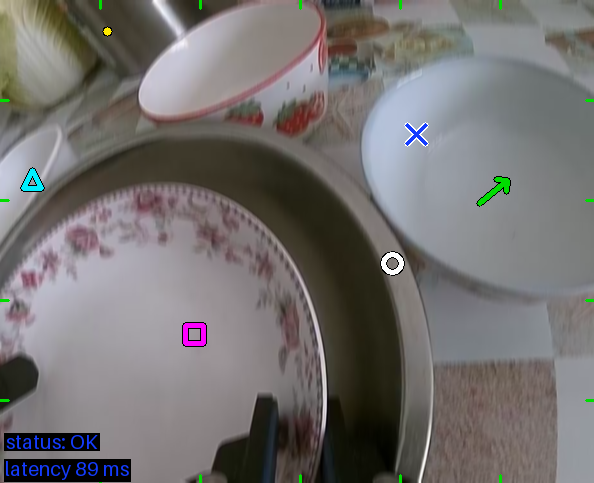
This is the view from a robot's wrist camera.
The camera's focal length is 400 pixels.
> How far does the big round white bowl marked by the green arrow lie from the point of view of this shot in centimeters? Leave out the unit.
15.6
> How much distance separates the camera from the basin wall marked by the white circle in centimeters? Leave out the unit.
11.7
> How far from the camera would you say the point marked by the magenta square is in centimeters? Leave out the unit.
15.3
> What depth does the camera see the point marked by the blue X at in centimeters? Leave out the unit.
16.1
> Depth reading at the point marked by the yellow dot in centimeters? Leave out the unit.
32.4
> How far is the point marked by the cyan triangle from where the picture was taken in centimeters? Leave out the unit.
27.6
